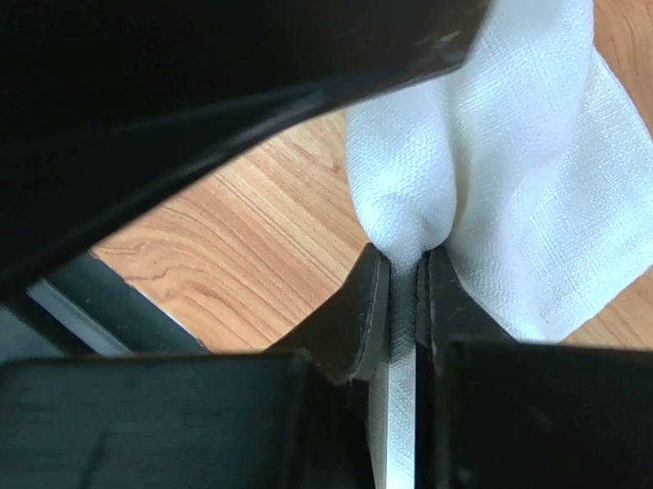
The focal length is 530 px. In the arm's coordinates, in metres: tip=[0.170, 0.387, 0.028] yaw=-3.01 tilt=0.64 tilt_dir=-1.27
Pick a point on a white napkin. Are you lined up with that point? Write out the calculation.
White napkin: pixel (505, 163)
Spot straight below the gripper: (406, 239)
Offset right in the picture ~ 0.027 m
Offset up in the picture ~ 0.031 m
Picture right, in the arm's axes = (cos(yaw), sin(yaw)) = (cos(-3.01), sin(-3.01)) = (-0.991, -0.131)
Picture up, in the arm's axes = (-sin(yaw), cos(yaw)) = (0.131, -0.991)
Move = offset right * picture right + offset up * picture up = 0.027 * (-0.991, -0.131) + 0.031 * (0.131, -0.991) = (-0.023, -0.034) m
New position = tip + move = (0.170, 0.387) + (-0.023, -0.034) = (0.147, 0.353) m
Length of the move = sqrt((-0.023)**2 + (-0.034)**2) = 0.041 m
Lined up (within 0.02 m)? 0.041 >= 0.02, so no
